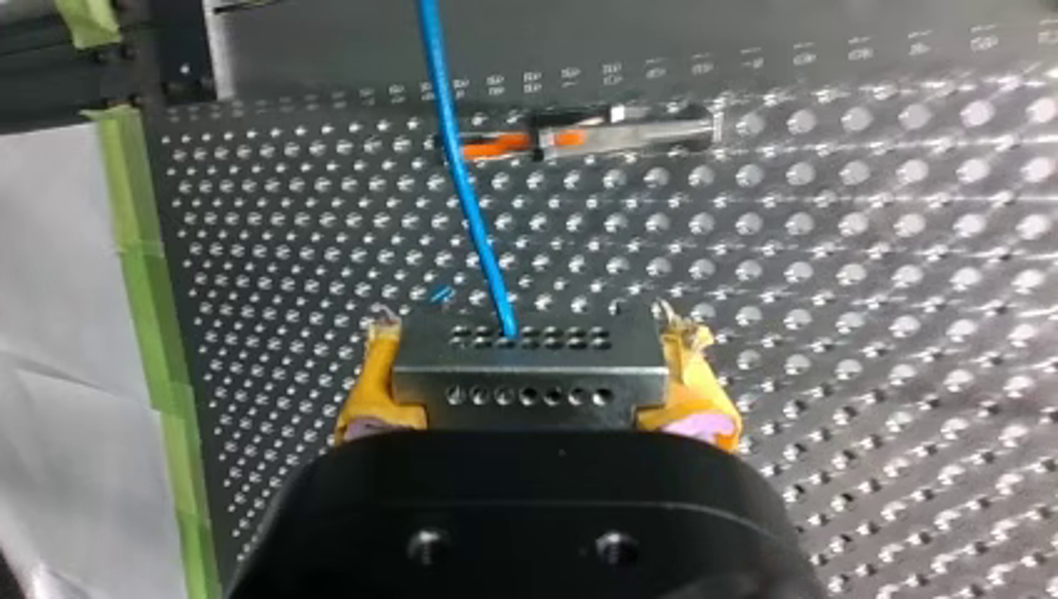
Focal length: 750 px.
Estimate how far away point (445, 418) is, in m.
0.124
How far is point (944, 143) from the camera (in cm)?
27.4
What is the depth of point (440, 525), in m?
0.074
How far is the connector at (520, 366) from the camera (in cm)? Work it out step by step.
True size ≈ 4.3 cm
Edge pixels: (395, 366), (664, 366)
Size in pixels = 664 - 395 = 269 px
Distance = focal length · true size / size in pixels = 750 · 4.3 / 269 = 12.0 cm
